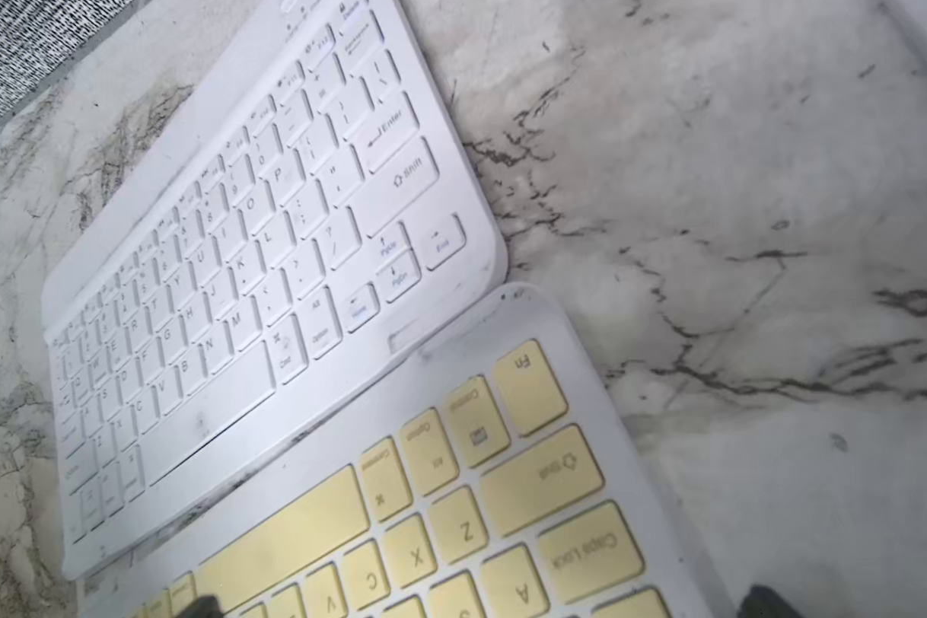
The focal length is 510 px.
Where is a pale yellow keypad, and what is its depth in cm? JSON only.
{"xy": [528, 389], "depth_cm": 12.6}
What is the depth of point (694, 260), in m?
0.109
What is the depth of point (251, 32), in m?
0.211
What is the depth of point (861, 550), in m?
0.089
